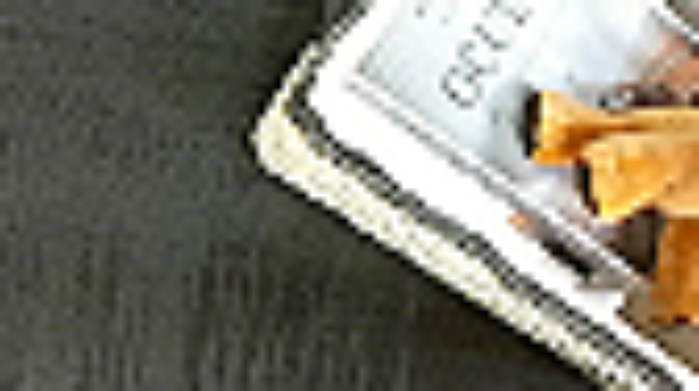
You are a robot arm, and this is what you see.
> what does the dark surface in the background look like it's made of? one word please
fabric
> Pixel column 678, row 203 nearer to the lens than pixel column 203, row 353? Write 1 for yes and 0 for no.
1
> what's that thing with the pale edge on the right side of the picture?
it looks like a book or booklet with a rounded corner and a printed picture on it.
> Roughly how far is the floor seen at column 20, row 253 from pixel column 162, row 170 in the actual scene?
105 millimeters
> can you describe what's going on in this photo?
it's a blurry close-up of a dark grey, textured surface with the corner of what looks like a printed book or booklet on it. the printed part is mostly white and pale grey-blue, with some faint lettering and orange-brown shapes on the right.
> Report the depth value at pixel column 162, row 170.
535 millimeters
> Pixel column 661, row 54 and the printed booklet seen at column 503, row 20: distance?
121 millimeters
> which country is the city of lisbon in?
portugal
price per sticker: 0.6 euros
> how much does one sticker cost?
0.6 euros
